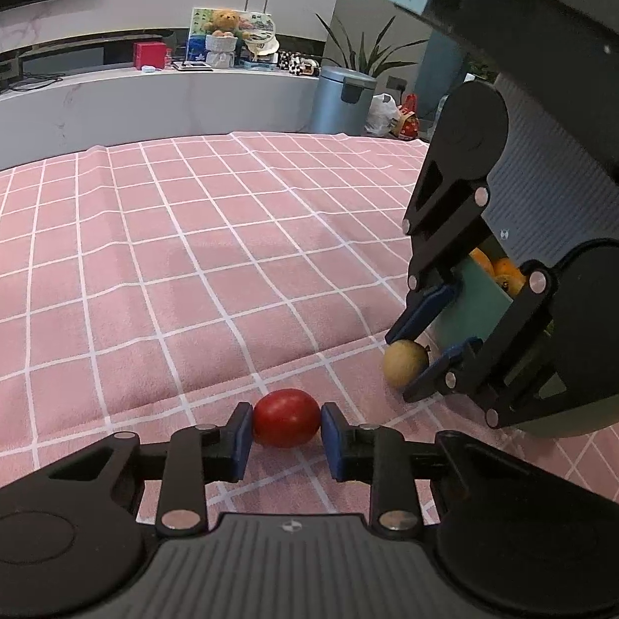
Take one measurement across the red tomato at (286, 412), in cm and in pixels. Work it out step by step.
True size: about 2.5 cm
Endpoints: (286, 388), (286, 448)
Size in pixels = 448 - 388 = 60 px
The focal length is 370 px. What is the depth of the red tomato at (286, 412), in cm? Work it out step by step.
Depth = focal length * true size / size in pixels = 370 * 2.5 / 60 = 15.4 cm
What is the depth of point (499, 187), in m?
0.116
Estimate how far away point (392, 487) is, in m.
0.073
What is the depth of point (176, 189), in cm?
30.5
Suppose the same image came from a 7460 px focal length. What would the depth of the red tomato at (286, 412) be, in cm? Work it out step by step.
Depth = focal length * true size / size in pixels = 7460 * 2.5 / 60 = 310.8 cm
